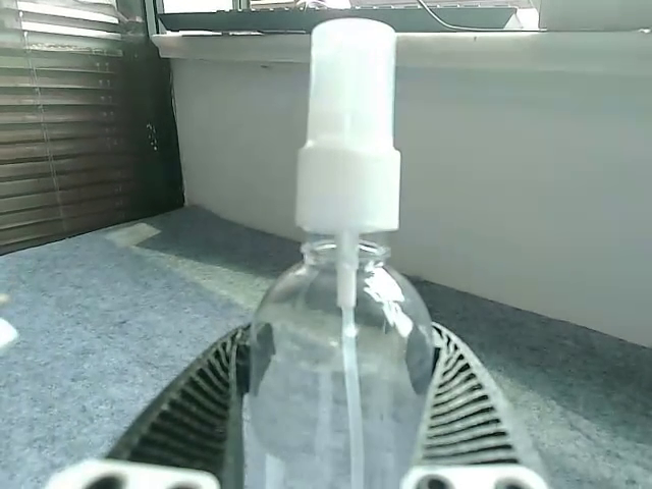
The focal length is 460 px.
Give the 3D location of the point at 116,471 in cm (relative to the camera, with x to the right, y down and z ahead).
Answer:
(-3.4, 3.4, 7.0)

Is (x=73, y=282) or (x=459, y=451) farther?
(x=73, y=282)

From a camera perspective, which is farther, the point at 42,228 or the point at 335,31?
the point at 42,228

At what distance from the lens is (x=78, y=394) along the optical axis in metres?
0.37

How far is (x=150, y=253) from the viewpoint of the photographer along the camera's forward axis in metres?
0.64

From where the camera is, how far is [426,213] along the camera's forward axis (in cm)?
54.2

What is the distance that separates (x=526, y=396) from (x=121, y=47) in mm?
714

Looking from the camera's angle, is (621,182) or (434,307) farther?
(434,307)

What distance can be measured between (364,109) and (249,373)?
0.221 feet

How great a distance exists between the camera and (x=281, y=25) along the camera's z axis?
1.913ft

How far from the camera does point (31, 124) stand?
632 millimetres

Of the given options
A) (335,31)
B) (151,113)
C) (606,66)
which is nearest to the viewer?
(335,31)

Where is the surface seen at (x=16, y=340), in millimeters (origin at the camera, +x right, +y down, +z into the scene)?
(-306, 91, 437)

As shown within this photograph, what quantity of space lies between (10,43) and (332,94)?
687mm

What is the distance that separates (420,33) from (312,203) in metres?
0.44

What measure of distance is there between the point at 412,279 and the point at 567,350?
19.4cm

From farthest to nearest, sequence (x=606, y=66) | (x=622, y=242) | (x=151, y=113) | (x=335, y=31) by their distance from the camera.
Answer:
1. (x=151, y=113)
2. (x=622, y=242)
3. (x=606, y=66)
4. (x=335, y=31)

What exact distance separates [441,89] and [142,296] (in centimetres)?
40.1

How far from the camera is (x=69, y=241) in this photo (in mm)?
669

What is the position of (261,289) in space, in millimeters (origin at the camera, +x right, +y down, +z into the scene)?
(-89, 52, 536)

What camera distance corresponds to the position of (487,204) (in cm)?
49.3

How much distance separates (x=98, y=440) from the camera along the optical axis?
0.33 meters

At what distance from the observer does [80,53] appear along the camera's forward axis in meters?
0.66
